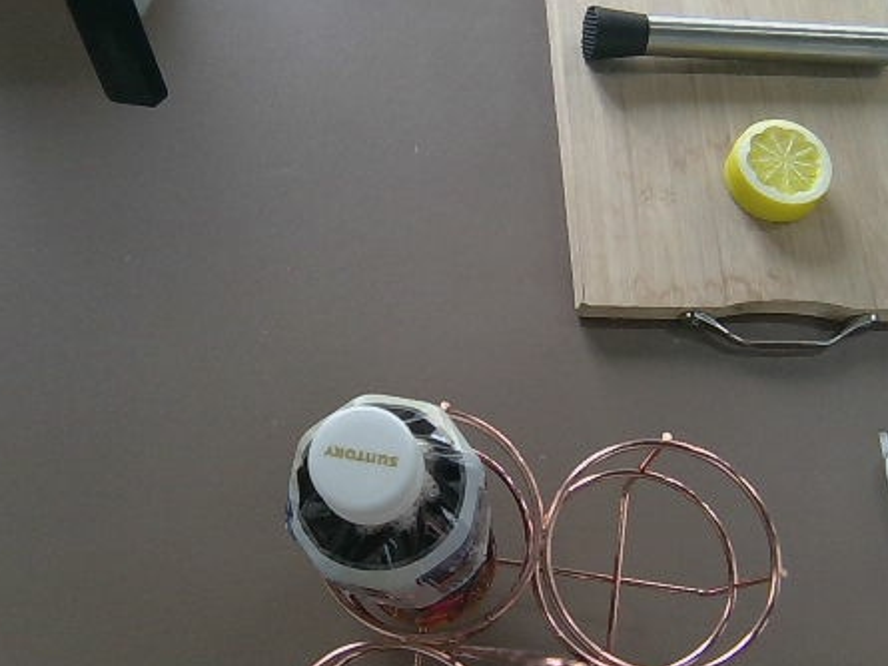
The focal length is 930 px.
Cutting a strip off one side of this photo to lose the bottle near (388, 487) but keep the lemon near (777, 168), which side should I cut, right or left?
left

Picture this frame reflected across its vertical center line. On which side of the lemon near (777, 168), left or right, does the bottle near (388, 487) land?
right

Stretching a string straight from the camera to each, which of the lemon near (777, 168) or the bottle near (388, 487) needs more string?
the lemon

